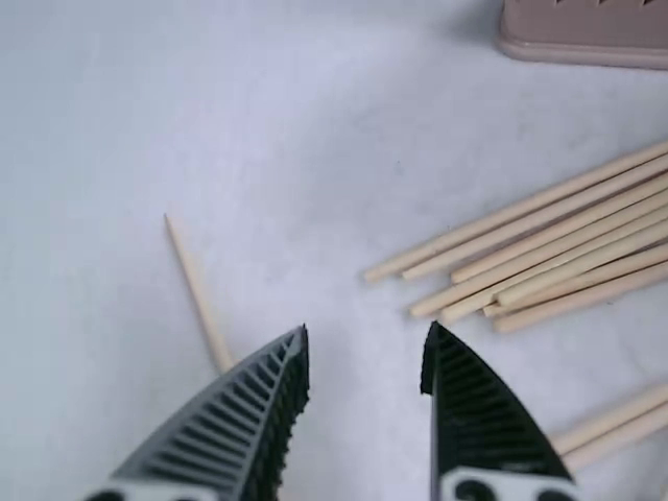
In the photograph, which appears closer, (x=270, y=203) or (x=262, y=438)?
(x=262, y=438)

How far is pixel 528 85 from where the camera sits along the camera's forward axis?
213mm

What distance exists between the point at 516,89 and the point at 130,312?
204 mm

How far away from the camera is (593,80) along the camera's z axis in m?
0.206

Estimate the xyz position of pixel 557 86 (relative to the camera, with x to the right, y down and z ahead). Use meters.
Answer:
(0.099, -0.073, 0.209)

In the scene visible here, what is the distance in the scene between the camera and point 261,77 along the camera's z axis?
260 millimetres

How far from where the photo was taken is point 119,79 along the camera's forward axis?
29.2 cm

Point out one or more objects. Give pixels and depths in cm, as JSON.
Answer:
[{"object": "lone chopstick", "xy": [197, 292], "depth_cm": 21.2}]

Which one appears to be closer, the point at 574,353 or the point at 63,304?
the point at 574,353

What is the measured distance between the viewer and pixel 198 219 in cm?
23.2

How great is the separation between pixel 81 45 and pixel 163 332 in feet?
0.735

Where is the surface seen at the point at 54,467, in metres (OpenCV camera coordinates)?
(-0.118, 0.091, 0.199)

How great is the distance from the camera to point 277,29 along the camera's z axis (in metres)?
0.272

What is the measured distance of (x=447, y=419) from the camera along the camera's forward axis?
9.2 cm

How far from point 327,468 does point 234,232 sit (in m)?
0.111

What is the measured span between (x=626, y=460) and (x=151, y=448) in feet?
0.468

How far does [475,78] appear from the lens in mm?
222

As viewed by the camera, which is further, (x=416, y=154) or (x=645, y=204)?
(x=416, y=154)
